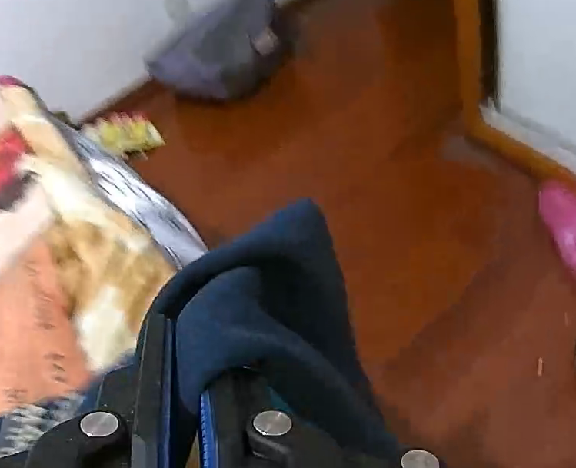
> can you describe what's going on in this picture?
a black gripper is holding up some dark fabric above a shiny reddish-brown floor. there's colorful patterned fabric on the left, a grayish bag-like thing near the wall at the top, and something bright pink at the right edge. the whole shot is pretty blurry.
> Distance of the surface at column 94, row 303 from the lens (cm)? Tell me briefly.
About 30.4 centimeters.
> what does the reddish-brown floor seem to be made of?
it looks like polished wood, or something with a wood finish.
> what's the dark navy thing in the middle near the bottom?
it looks like a folded piece of dark navy cloth held by the gripper.
